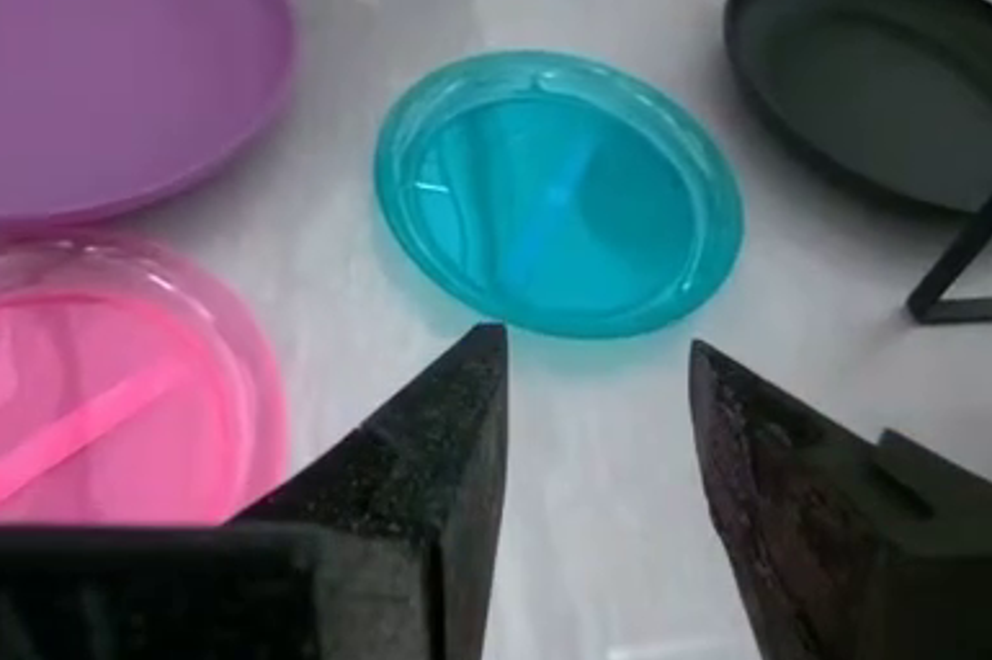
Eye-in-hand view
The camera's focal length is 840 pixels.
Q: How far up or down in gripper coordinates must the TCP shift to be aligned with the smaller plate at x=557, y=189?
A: Down by 6.3 cm.
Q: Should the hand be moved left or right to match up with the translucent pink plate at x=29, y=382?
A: Left.
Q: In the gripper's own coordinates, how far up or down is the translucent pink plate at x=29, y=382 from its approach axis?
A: Down by 9.0 cm.
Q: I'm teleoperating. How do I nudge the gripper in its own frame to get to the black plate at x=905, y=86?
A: Right by 19.9 cm, down by 3.8 cm and forward by 34.2 cm.
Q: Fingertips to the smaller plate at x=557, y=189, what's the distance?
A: Around 25.3 cm.
